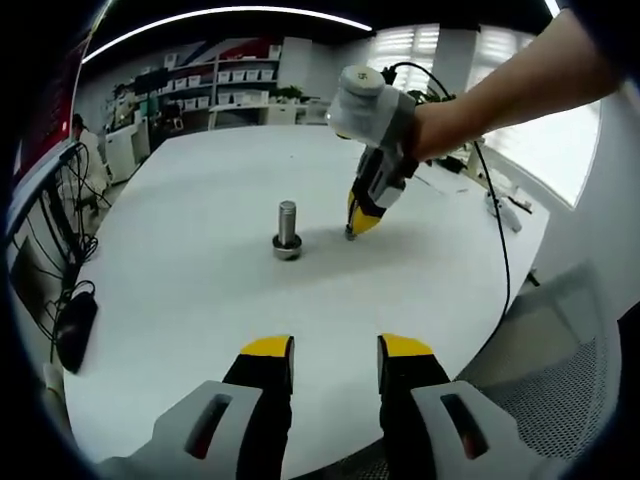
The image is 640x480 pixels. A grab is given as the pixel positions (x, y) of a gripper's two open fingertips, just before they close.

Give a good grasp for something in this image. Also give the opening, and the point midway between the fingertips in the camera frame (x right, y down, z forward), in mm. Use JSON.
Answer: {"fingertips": [[259, 229], [314, 227]], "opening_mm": 64, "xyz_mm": [-50, -17, 237]}

